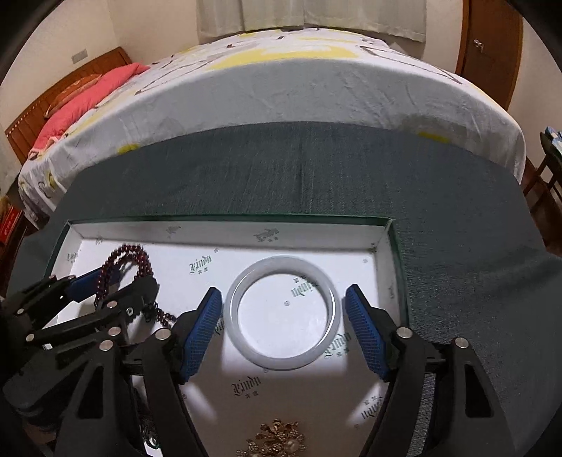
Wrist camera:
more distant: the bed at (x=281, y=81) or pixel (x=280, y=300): bed at (x=281, y=81)
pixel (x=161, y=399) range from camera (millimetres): 41
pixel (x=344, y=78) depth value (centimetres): 23.0
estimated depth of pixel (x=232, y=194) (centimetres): 20.6
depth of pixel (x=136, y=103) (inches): 11.2
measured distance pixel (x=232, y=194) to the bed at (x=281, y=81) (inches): 7.4
